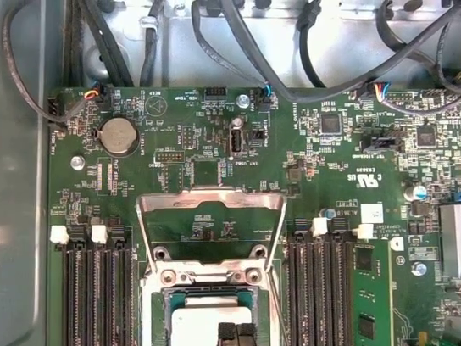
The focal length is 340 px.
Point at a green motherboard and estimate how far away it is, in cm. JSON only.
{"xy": [352, 178], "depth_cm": 19.6}
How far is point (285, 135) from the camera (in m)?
0.196
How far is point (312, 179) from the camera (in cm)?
19.5
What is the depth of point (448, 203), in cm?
19.6
